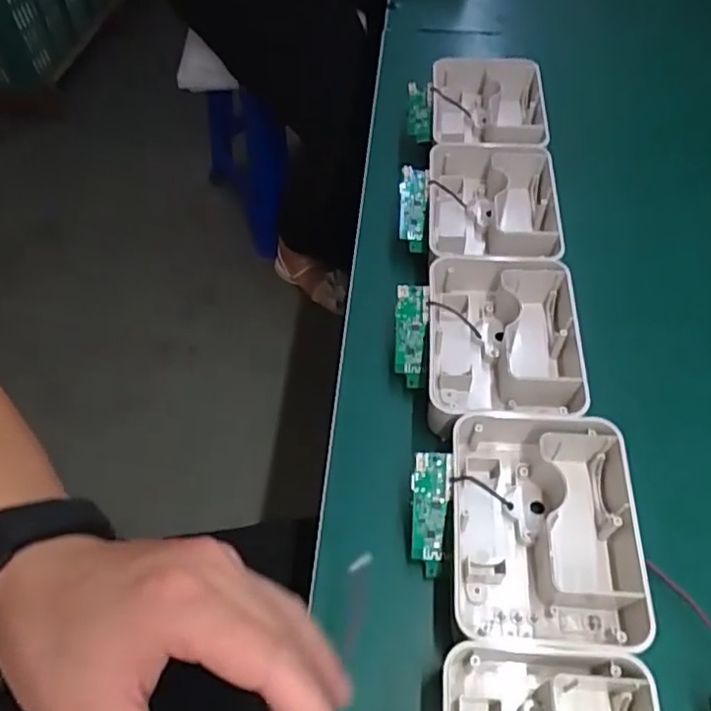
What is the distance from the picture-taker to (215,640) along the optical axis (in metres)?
0.21

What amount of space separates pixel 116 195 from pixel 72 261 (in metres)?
0.22

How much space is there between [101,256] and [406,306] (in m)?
1.48

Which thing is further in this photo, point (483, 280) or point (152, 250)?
point (152, 250)

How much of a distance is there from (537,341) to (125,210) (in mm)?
1499

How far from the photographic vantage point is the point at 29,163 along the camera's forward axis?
165.6 cm

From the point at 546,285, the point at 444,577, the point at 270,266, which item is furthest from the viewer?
the point at 270,266

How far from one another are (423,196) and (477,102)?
160mm

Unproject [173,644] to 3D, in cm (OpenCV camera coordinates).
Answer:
(-6.2, 9.8, 21.4)

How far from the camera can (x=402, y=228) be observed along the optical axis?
0.49 metres

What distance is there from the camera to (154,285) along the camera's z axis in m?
1.68

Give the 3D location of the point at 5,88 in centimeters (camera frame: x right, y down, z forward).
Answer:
(-89.7, -68.7, 160.1)

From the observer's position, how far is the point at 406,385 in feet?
1.41

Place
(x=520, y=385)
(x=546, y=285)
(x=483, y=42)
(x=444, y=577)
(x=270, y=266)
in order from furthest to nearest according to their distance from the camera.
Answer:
1. (x=270, y=266)
2. (x=483, y=42)
3. (x=546, y=285)
4. (x=520, y=385)
5. (x=444, y=577)

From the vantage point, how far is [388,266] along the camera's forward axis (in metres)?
0.49

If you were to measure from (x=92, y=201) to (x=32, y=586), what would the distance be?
166.2 cm

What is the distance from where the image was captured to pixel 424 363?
0.42 metres

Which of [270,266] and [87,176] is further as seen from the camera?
[87,176]

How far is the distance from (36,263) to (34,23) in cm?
60.1

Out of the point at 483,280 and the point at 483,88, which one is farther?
the point at 483,88

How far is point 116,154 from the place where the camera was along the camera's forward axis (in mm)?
1704

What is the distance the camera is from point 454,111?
58.6cm

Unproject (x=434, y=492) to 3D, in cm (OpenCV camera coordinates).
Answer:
(4.6, 7.9, 36.1)
